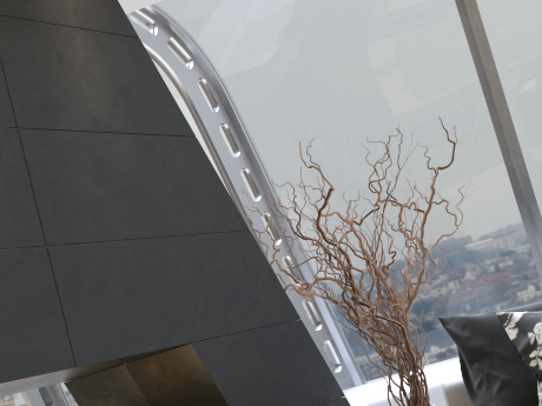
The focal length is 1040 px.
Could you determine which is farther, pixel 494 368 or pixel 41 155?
pixel 494 368

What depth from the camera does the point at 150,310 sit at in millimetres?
4004

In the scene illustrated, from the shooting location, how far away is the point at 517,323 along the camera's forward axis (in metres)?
4.49

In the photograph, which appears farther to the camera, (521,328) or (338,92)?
(338,92)

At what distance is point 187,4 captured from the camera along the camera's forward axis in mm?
6116

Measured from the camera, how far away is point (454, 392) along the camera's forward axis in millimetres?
4894

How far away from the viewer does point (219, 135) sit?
248 inches

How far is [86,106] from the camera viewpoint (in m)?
4.08

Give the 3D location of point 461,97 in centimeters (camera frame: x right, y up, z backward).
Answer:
(113, 63, -615)

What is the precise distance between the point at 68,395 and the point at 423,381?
214 centimetres

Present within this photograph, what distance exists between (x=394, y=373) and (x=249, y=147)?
1701 mm

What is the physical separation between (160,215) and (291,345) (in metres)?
0.90

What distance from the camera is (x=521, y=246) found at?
627cm

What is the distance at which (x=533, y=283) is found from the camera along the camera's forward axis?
630cm

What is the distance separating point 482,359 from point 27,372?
213cm

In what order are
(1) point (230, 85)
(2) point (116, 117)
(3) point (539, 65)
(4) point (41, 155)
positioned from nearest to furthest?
(4) point (41, 155) < (2) point (116, 117) < (3) point (539, 65) < (1) point (230, 85)

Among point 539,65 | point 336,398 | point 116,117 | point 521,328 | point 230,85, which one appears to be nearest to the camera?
point 116,117

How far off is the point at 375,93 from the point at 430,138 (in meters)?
0.43

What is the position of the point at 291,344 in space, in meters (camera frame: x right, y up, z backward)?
(0.09, -0.63, -4.66)

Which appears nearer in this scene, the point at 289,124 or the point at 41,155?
the point at 41,155

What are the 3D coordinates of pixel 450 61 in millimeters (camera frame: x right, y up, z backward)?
(1059, 833, -6127)

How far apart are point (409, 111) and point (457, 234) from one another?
2.67 ft

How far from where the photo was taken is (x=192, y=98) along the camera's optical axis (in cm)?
620
